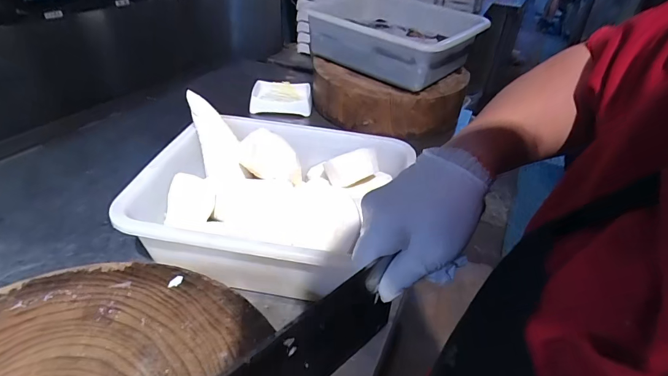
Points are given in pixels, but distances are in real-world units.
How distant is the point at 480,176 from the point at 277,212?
40.9cm

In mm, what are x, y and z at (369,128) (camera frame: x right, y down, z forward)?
(81, -136, 871)

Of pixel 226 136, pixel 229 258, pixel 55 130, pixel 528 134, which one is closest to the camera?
pixel 528 134

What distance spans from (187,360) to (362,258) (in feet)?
0.668

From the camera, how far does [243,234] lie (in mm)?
598

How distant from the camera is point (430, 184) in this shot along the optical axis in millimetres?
270

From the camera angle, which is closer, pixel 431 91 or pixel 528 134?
pixel 528 134

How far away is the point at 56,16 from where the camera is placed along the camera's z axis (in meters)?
1.027

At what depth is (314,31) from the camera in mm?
905

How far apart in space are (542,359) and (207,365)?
28.4 cm

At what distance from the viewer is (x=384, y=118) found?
0.854m

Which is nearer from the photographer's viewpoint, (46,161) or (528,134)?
(528,134)

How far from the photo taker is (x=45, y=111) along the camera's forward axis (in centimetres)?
131.4

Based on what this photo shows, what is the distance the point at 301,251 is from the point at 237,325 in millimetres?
103

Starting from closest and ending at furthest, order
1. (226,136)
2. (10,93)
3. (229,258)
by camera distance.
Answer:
(229,258) < (226,136) < (10,93)

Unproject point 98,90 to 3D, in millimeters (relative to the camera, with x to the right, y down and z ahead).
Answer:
(-849, -353, 1368)

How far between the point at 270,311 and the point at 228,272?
0.082 metres

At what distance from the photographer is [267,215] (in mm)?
621

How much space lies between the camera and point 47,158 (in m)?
0.747

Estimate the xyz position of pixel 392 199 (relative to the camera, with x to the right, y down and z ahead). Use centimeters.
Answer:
(4.1, 0.8, 27.1)

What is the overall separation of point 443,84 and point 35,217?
85.0 cm

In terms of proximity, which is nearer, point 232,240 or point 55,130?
point 232,240

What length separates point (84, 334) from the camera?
1.189 feet
